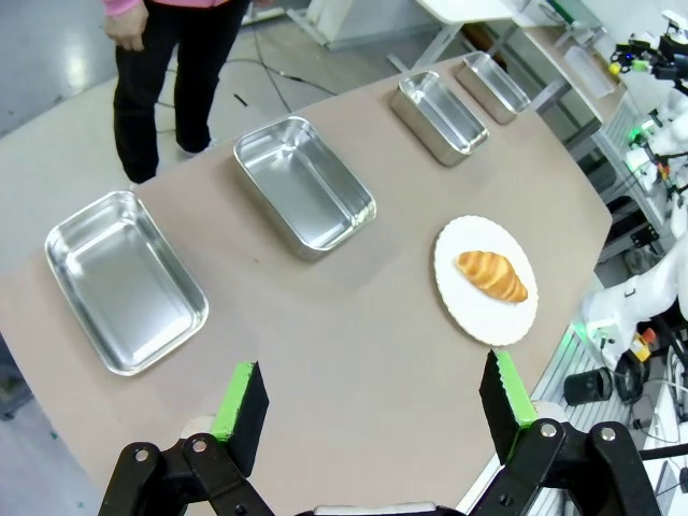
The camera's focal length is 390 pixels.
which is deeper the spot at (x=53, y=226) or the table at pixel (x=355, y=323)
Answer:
It would be the spot at (x=53, y=226).
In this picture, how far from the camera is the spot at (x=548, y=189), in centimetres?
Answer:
The depth is 80.7 centimetres.
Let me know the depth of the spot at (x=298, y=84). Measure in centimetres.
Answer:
The spot at (x=298, y=84) sits about 183.8 centimetres away.
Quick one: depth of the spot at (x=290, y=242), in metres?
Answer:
0.486 metres from the camera.
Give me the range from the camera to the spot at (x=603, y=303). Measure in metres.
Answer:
0.873 metres, roughly.
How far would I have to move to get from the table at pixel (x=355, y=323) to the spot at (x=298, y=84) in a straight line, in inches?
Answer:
The distance is about 66.2 inches.
